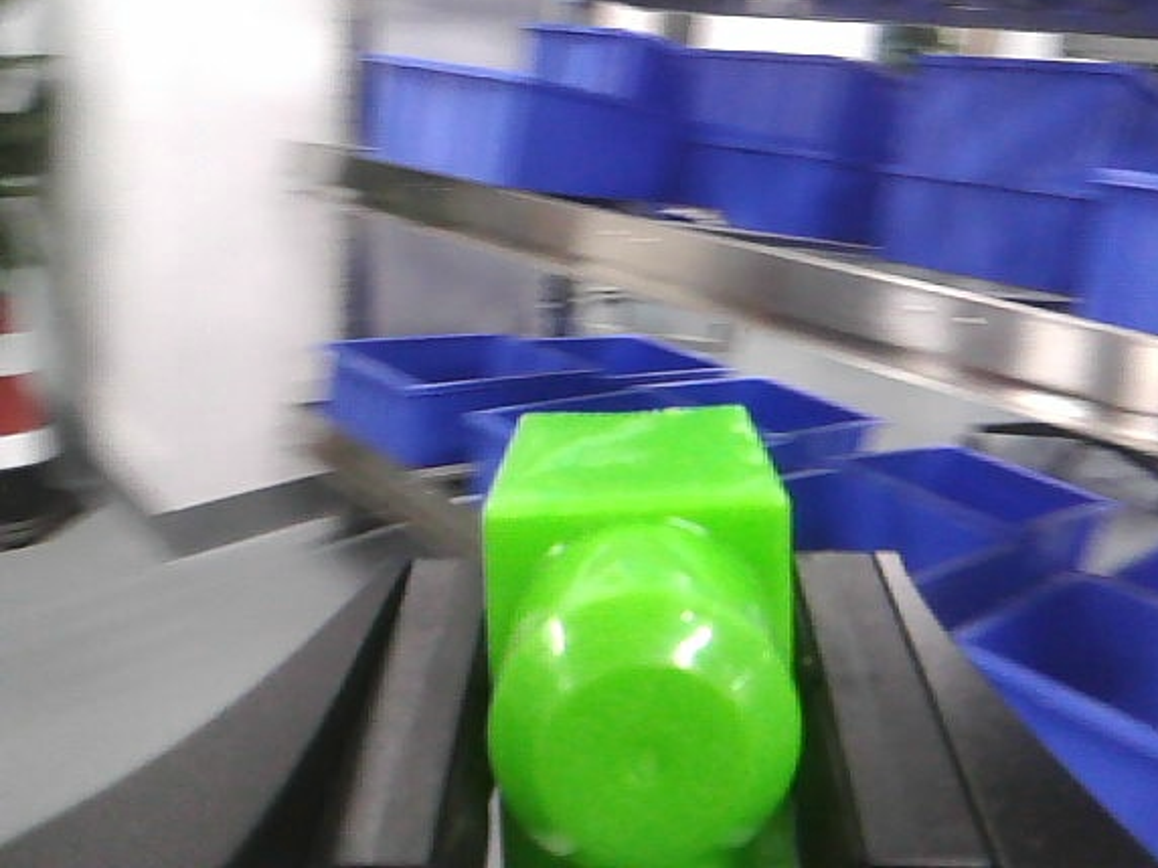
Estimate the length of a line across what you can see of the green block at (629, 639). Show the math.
Real span ≈ 3.0 cm
Edge pixels: (488, 643), (793, 635)
Span in pixels = √((793 - 488)² + (643 - 635)²) = 305 px
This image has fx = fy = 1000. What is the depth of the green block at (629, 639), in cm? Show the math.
Distance = focal length · real span / span in pixels = 1000 · 3.0 / 305 = 9.8 cm
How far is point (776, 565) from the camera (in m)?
0.101
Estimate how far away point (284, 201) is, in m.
2.134
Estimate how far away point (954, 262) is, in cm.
163.7
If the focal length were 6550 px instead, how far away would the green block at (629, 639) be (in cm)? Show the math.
Distance = focal length · real span / span in pixels = 6550 · 3.0 / 305 = 64.4 cm
